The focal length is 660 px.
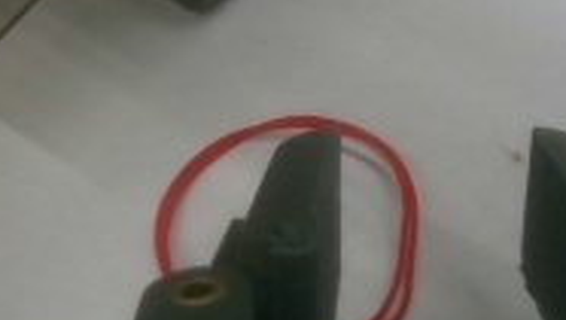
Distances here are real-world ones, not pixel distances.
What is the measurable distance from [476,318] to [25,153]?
0.096 meters

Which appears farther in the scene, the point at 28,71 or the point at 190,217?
the point at 28,71

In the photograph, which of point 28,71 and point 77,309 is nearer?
point 77,309

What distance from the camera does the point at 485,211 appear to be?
12.8cm

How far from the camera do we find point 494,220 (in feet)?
0.415

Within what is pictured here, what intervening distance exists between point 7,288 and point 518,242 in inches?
3.80

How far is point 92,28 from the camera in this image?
0.158 m

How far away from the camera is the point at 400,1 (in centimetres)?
15.4

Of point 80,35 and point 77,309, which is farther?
point 80,35

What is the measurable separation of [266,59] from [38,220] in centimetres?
5.7

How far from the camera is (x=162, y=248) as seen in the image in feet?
0.429

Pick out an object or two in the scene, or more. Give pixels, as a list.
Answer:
- red rubber band [403, 230]

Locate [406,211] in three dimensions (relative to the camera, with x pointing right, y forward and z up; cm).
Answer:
(2.4, 12.9, -1.0)

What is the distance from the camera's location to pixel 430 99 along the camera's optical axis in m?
0.141

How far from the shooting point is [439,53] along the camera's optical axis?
5.74 inches

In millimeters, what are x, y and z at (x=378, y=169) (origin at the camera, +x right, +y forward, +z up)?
(20, 134, -2)

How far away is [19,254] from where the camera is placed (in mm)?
134
